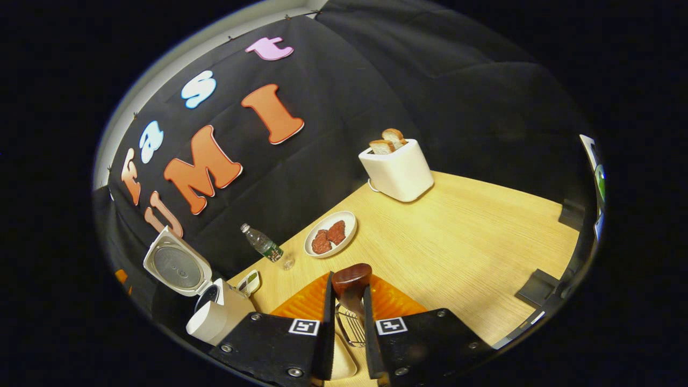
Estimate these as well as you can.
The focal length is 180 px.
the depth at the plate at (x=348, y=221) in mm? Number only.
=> 537
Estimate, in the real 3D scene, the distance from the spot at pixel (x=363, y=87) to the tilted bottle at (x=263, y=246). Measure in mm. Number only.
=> 815
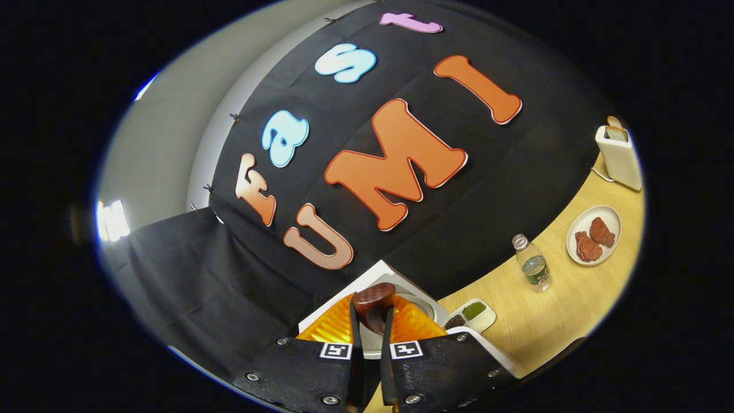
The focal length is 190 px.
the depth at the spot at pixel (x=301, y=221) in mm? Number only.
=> 672
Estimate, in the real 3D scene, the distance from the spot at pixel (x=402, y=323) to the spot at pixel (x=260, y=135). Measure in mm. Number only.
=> 852
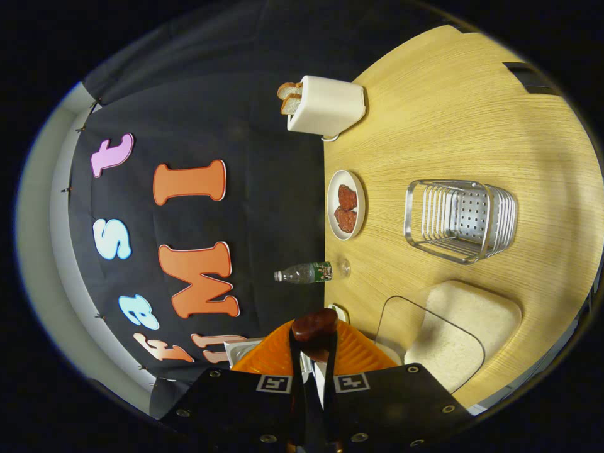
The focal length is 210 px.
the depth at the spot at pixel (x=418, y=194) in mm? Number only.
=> 298
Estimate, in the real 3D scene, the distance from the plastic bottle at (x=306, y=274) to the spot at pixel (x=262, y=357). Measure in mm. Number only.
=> 451
